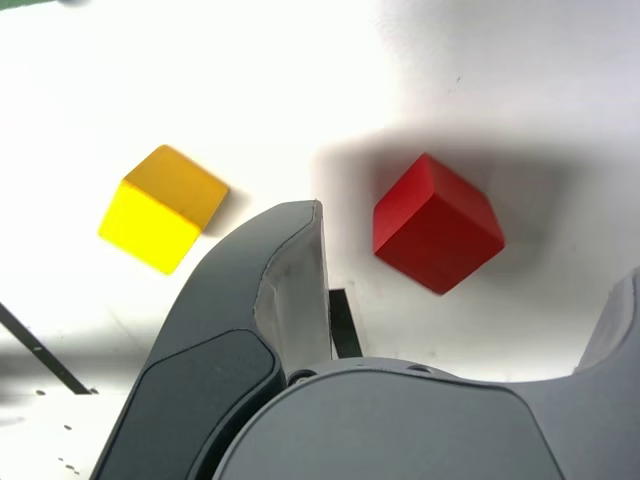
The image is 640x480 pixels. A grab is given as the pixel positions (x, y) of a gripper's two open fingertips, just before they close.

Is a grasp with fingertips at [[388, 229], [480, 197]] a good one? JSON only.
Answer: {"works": false, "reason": "too_narrow"}

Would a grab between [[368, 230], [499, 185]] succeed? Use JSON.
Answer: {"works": true}

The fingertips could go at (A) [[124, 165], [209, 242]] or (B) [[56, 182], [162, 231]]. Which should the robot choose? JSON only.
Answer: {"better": "A", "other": "finger_hits_object"}

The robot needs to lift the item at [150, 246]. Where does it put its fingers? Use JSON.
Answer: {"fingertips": [[118, 164], [225, 232]]}

